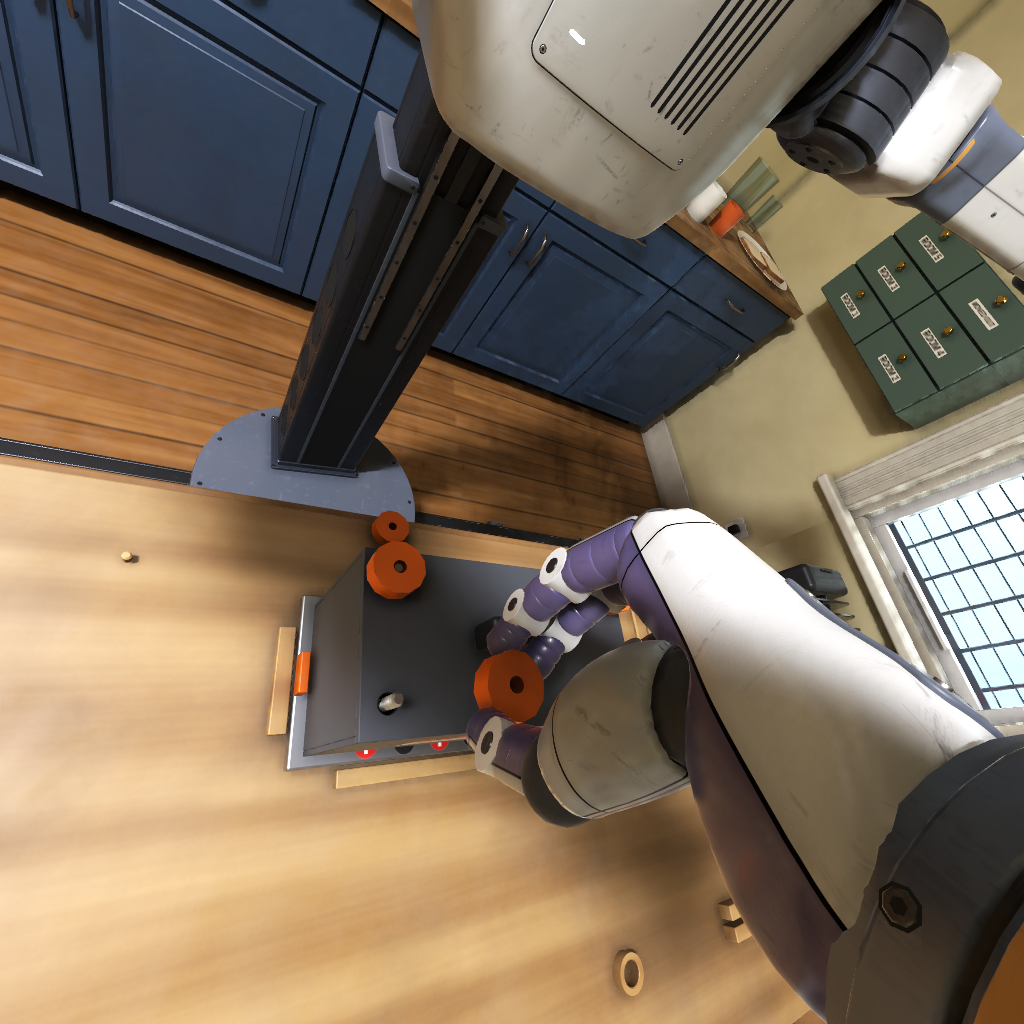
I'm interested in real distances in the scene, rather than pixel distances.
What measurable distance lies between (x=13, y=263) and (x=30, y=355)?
270 mm

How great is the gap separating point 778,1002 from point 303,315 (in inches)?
70.79

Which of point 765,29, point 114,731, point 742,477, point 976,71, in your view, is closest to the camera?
point 114,731

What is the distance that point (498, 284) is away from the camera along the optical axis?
1508 mm

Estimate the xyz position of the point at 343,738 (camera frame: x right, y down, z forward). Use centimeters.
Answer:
(-7.7, 10.4, 21.6)

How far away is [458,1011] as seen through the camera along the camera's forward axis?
269 millimetres

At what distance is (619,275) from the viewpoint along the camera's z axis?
1517mm

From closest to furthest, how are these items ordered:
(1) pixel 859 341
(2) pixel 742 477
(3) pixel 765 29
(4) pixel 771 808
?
(4) pixel 771 808
(3) pixel 765 29
(1) pixel 859 341
(2) pixel 742 477

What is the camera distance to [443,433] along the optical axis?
5.435 ft

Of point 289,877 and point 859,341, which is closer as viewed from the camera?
point 289,877

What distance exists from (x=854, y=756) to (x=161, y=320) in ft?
5.412

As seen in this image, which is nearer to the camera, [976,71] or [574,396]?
[976,71]

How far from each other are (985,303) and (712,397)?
0.939m

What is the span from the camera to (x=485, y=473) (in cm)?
168.5

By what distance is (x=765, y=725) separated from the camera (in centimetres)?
7.0

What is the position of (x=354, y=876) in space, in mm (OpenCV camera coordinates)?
(-90, 209, 270)

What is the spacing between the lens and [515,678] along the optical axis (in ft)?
0.610

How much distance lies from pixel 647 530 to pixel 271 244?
1563mm

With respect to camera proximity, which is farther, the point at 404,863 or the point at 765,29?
the point at 765,29

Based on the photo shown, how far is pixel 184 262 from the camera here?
4.531ft

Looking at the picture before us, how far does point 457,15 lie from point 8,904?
0.514 meters

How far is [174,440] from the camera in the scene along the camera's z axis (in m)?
1.152

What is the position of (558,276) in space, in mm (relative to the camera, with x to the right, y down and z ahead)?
(148, -748, 1496)
